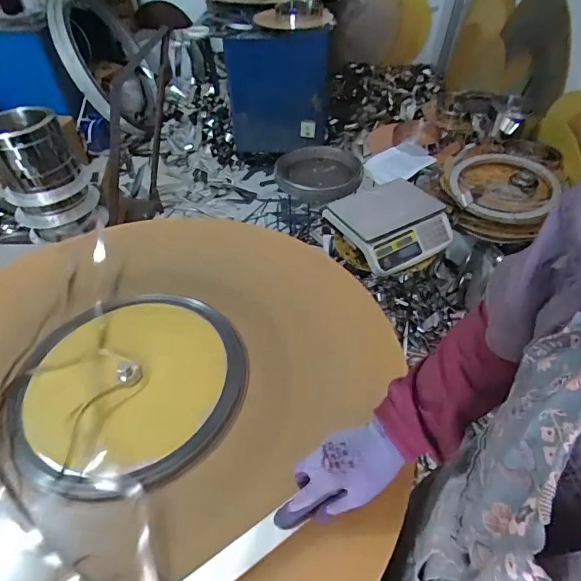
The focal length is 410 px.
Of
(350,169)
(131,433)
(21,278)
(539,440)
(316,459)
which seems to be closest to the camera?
(539,440)

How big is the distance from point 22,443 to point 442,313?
1.493 m

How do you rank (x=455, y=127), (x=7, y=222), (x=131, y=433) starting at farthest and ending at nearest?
(x=455, y=127)
(x=7, y=222)
(x=131, y=433)

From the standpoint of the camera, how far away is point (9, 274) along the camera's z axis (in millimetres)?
744

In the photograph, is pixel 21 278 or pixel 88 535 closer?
pixel 88 535

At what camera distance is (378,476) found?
431 mm

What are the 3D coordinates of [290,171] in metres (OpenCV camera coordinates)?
(0.001, -0.496, 1.711)

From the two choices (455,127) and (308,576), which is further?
(455,127)

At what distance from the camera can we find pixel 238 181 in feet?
8.657

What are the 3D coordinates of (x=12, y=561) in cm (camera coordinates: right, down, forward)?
(-31.3, 30.5, 46.2)

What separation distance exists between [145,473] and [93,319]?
296mm

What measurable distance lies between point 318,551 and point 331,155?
5.252ft

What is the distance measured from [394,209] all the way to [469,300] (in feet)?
1.846

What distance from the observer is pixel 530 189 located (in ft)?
4.650

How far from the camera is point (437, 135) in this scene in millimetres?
2255

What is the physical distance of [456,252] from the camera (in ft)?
6.181

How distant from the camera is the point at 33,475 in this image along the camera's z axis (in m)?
0.515

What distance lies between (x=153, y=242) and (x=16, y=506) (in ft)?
1.500

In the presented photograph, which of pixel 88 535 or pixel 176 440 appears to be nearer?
pixel 88 535

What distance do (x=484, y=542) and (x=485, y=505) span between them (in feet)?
0.084

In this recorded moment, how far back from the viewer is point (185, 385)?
0.650 meters

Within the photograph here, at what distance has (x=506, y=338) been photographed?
1.195 feet

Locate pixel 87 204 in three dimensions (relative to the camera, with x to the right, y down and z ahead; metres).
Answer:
(-0.773, -0.327, 1.558)
